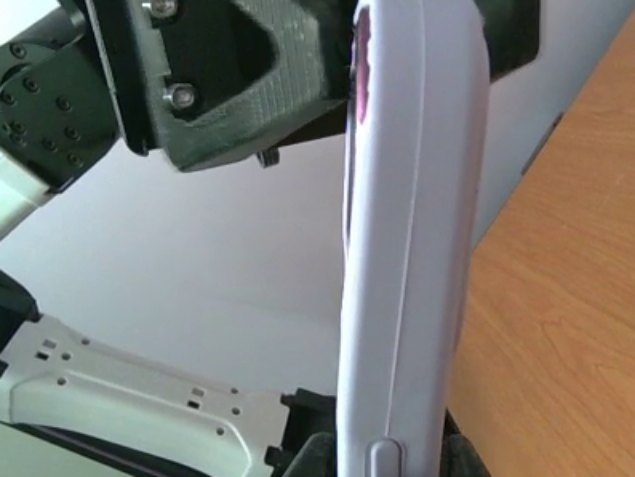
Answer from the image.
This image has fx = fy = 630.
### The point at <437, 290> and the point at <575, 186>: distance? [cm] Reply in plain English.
It's about 55.3 cm.

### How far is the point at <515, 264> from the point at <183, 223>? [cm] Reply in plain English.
Best guess: 37.7 cm.

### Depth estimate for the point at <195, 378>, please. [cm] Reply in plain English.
Estimated at 46.0 cm.

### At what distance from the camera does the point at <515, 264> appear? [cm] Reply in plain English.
The camera is 58.9 cm from the point at <515, 264>.

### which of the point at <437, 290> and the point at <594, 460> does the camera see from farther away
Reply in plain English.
The point at <594, 460> lies farther out.

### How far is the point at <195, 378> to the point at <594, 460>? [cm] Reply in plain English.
Somewhere around 27.7 cm.

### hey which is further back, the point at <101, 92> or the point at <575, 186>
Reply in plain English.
The point at <575, 186> is deeper.

